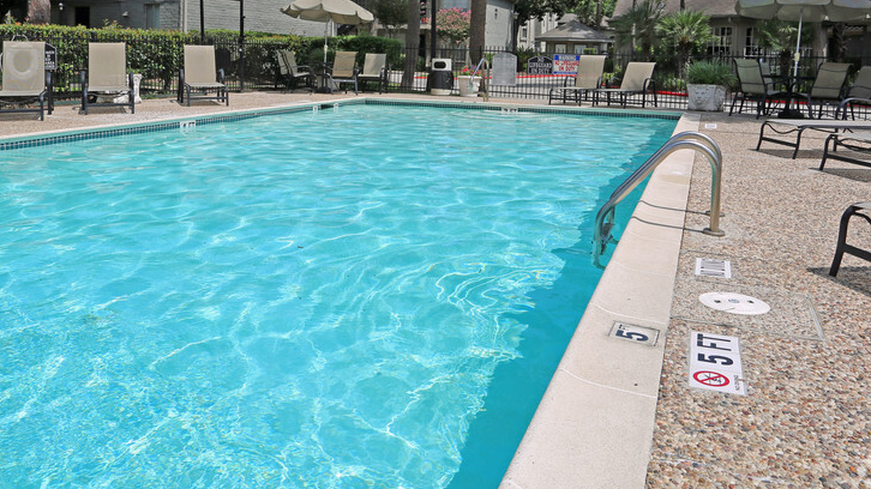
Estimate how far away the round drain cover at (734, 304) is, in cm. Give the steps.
Edge pixels: (698, 299), (770, 308)
Real size ≈ 32.3 cm
Size in pixels = √((770 - 698)² + (308 - 299)²) = 73 px
Focal length ≈ 690 px
Depth = focal length · real size / size in pixels = 690 · 32.3 / 73 = 305.3 cm
